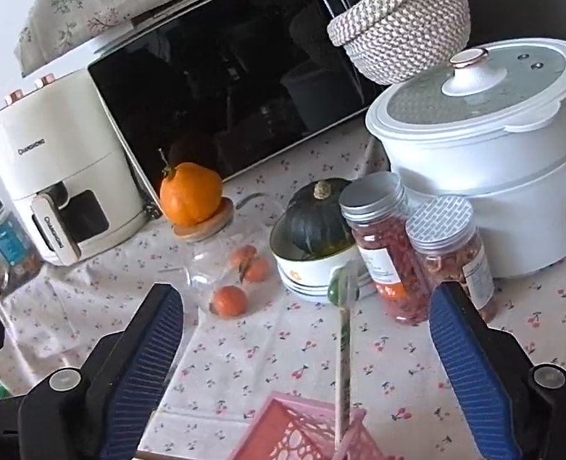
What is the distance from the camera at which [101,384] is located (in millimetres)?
82

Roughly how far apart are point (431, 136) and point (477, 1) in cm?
49.7

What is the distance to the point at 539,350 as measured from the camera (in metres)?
0.33

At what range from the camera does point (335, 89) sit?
621mm

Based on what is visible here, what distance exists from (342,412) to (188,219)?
13.07 inches

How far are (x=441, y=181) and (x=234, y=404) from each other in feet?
0.98

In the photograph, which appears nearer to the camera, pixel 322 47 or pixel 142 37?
pixel 142 37

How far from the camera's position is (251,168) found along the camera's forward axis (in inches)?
26.99

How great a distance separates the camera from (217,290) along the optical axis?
0.56 m

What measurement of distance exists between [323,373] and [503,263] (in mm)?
202

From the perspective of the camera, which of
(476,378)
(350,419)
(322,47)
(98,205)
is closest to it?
(476,378)

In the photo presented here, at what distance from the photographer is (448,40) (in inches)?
16.56

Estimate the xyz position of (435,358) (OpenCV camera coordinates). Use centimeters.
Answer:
(13.5, 11.9, 37.8)

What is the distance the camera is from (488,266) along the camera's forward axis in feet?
1.19

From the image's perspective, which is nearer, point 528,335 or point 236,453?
point 236,453

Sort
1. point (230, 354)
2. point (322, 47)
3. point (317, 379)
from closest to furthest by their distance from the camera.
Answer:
point (317, 379) → point (230, 354) → point (322, 47)

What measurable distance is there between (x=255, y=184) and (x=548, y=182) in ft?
1.48

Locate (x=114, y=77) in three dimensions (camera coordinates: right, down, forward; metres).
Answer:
(-0.230, -0.200, 0.548)

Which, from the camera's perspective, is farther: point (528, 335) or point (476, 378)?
point (528, 335)

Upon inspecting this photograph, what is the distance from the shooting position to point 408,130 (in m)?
0.36

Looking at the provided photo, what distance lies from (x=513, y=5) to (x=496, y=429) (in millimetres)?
704

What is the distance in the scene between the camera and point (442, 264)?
1.146 feet

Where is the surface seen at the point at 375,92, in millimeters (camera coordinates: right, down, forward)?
(134, -199, 619)
